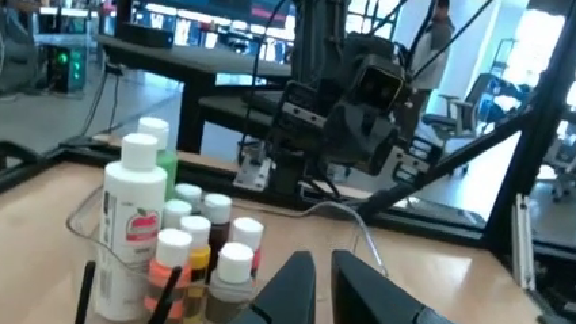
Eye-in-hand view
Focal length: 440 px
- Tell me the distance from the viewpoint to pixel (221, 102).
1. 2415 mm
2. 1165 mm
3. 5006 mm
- 2
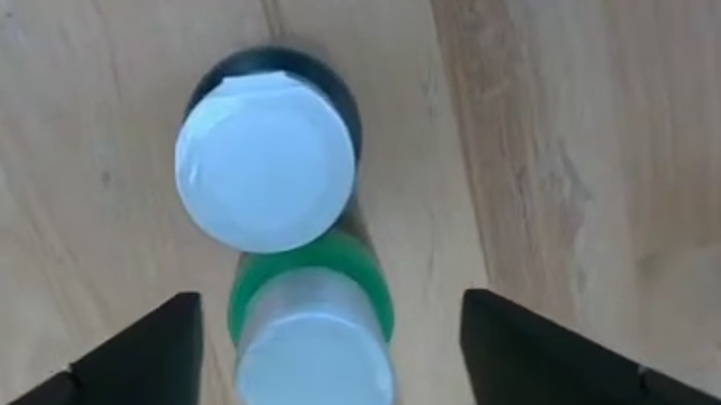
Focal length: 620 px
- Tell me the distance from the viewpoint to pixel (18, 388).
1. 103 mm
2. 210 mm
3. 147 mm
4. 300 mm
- 2
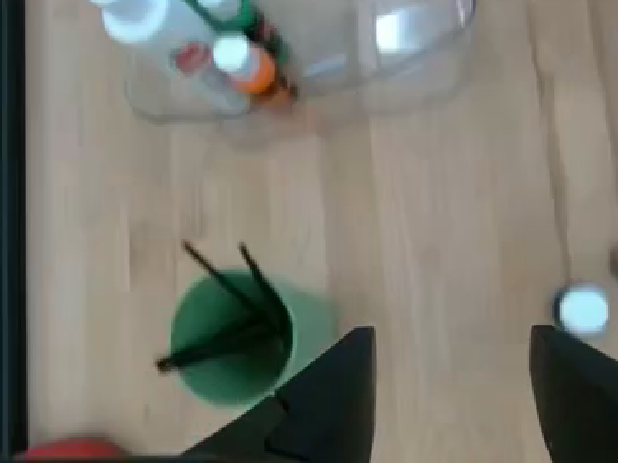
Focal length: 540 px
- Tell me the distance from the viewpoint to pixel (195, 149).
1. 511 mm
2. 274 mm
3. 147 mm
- 1
